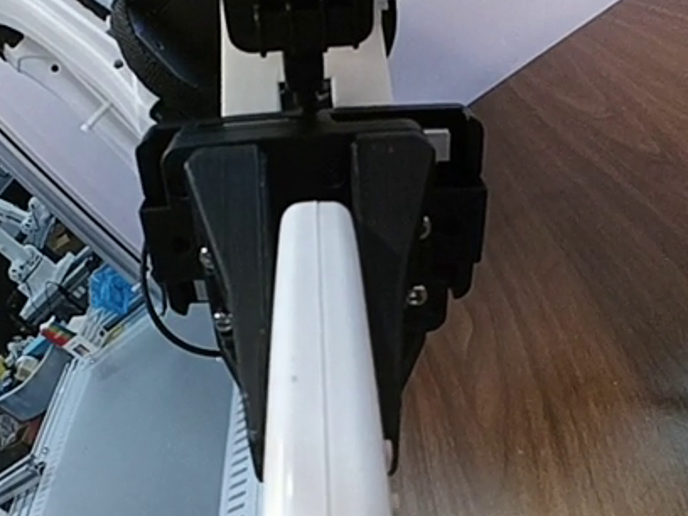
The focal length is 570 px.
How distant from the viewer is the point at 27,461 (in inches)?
26.17

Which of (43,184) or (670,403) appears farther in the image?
(43,184)

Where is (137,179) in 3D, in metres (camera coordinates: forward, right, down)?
(0.686, -0.260, -0.099)

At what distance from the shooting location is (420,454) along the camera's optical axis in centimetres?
32.8

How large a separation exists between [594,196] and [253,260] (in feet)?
1.071

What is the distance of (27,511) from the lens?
0.611 metres

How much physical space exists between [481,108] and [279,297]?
52.0cm

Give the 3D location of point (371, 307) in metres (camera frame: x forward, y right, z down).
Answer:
(0.113, 0.006, 0.010)

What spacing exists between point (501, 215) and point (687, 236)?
0.159 meters

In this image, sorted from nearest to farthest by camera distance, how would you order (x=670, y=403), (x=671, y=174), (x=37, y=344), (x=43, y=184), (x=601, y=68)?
(x=670, y=403) < (x=671, y=174) < (x=601, y=68) < (x=43, y=184) < (x=37, y=344)

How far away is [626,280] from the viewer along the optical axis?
1.021ft

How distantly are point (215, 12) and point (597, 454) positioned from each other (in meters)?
0.264

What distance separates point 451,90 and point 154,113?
1.405ft

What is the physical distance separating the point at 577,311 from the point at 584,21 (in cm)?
42.0

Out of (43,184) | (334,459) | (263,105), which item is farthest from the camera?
(43,184)

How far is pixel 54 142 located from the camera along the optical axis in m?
0.649

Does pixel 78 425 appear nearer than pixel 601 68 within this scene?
No

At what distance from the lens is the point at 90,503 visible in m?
0.526

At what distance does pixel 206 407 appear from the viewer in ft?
1.687

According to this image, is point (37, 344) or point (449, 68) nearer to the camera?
point (449, 68)

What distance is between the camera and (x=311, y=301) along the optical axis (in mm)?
97

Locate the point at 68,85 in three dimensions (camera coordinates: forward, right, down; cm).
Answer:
(36.2, -19.5, -12.3)

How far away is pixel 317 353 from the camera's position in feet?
0.283
